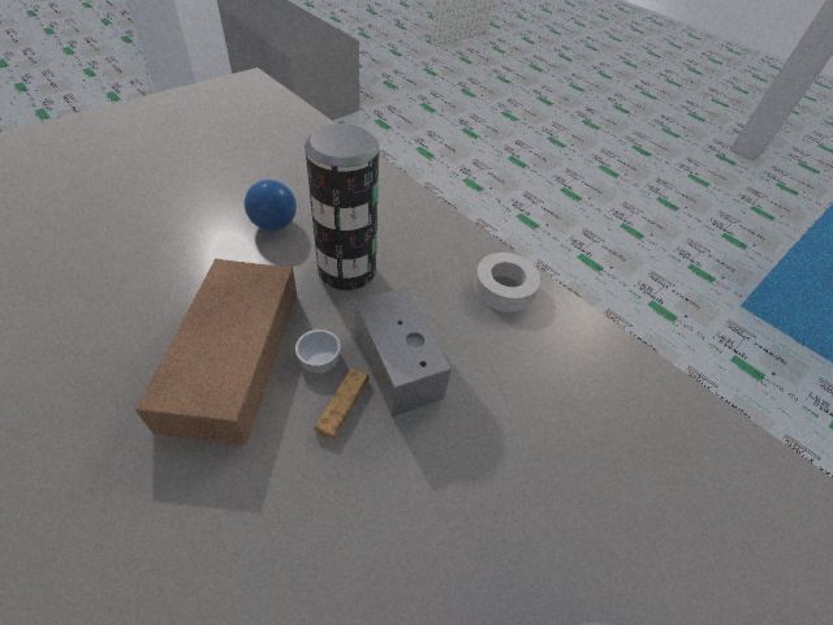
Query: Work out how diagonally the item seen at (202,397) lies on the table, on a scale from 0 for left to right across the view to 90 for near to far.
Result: 85 degrees
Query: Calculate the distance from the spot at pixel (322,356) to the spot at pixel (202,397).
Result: 9.5cm
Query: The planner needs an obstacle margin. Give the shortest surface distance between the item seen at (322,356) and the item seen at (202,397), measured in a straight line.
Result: 1.6cm
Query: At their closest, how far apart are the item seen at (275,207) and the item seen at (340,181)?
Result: 4.8cm
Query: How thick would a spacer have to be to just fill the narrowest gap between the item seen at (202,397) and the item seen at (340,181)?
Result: 2.5cm
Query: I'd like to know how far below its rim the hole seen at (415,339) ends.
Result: 0.4cm
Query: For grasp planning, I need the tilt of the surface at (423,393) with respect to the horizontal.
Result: 90 degrees
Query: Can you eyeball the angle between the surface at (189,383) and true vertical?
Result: 90 degrees
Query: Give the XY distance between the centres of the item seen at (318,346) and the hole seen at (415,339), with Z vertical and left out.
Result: 7.4cm
